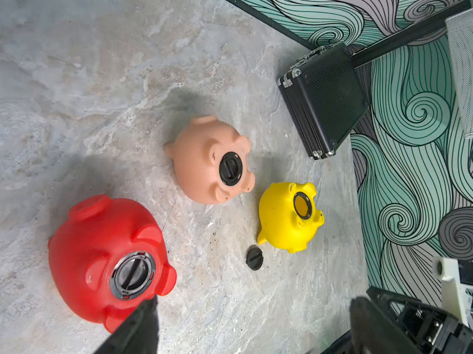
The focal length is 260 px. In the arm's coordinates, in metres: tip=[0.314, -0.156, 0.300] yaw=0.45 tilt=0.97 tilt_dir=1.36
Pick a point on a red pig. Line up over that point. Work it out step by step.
Red pig: pixel (99, 244)
Where the gripper would land: (113, 260)
Offset right in the picture ≈ -0.012 m
Offset up in the picture ≈ 0.014 m
Picture right, in the arm's axes = (cos(yaw), sin(yaw)) = (cos(0.45), sin(0.45)) = (0.900, 0.435)
Picture up, in the arm's axes = (-sin(yaw), cos(yaw)) = (-0.435, 0.900)
Move = offset right × picture right + offset up × picture up = -0.012 × (0.900, 0.435) + 0.014 × (-0.435, 0.900) = (-0.017, 0.007) m
Target = tip + move = (0.314, -0.156) + (-0.017, 0.007) = (0.297, -0.149) m
Distance to move = √((-0.017)² + 0.007²) = 0.018 m
Already lined up (within 0.02 m)? 0.018 < 0.02, so yes
